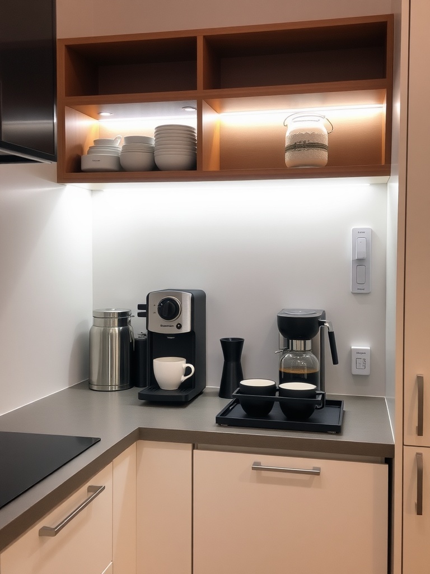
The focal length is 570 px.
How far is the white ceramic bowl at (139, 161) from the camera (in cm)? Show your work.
Opposite edges: (119, 162), (154, 162)
Actual size ≈ 12.3 cm
Apparent size = 154 − 119 = 35 px
Depth = focal length × actual size / apparent size = 570 × 12.3 / 35 = 200.3 cm
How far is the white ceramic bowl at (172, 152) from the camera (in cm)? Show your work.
Opposite edges: (154, 152), (195, 152)
Actual size ≈ 14.4 cm
Apparent size = 195 − 154 = 41 px
Depth = focal length × actual size / apparent size = 570 × 14.4 / 41 = 200.2 cm
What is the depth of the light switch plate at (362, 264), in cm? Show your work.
Opposite edges: (361, 227), (360, 294)
Actual size ≈ 24.3 cm
Apparent size = √((361 − 360)² + (294 − 227)²) = 67 px
Depth = focal length × actual size / apparent size = 570 × 24.3 / 67 = 206.7 cm
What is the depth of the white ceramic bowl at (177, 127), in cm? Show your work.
Opposite edges: (154, 128), (195, 128)
Actual size ≈ 14.0 cm
Apparent size = 195 − 154 = 41 px
Depth = focal length × actual size / apparent size = 570 × 14.0 / 41 = 194.6 cm
